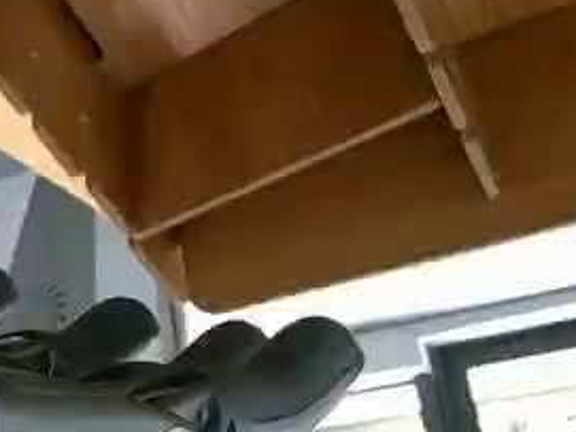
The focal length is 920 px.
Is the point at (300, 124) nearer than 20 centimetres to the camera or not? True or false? false
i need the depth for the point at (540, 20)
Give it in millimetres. 274 millimetres
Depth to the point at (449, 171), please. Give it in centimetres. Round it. 27 centimetres
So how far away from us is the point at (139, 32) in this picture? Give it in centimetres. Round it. 28 centimetres
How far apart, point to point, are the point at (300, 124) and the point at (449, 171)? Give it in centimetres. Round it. 5 centimetres
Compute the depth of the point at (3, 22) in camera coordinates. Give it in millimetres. 238 millimetres
